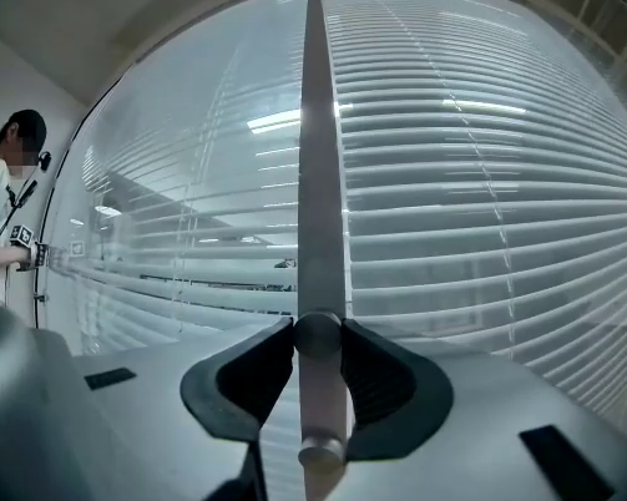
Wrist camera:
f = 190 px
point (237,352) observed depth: 2.8 inches
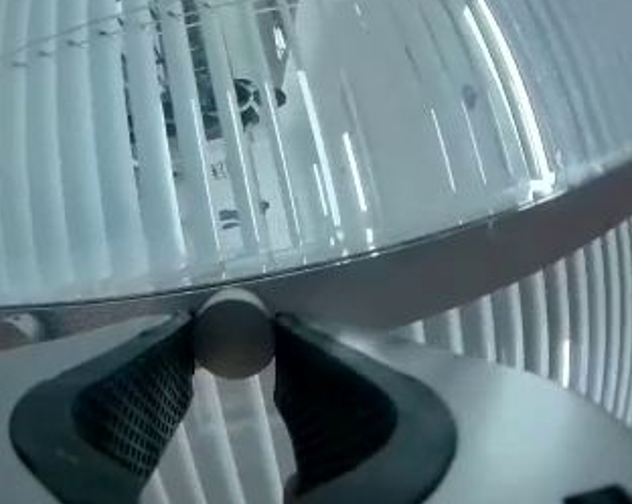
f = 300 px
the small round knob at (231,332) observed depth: 4.4 inches
